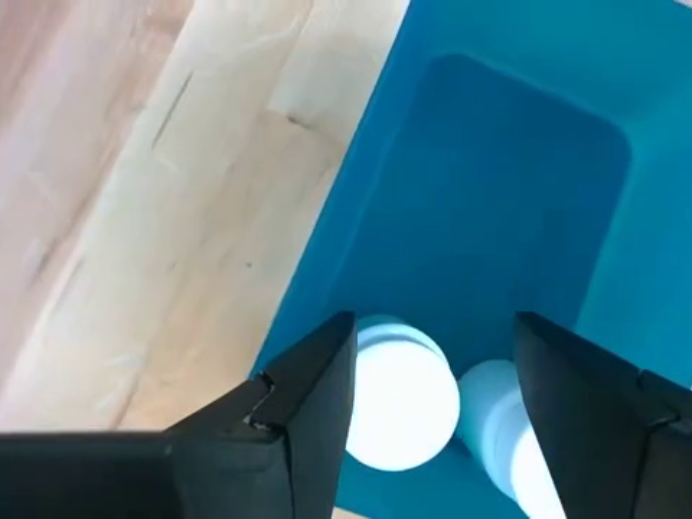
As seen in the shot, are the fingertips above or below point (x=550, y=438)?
Above

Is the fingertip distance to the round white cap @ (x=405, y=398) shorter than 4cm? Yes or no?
Yes

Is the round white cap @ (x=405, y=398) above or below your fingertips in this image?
Below

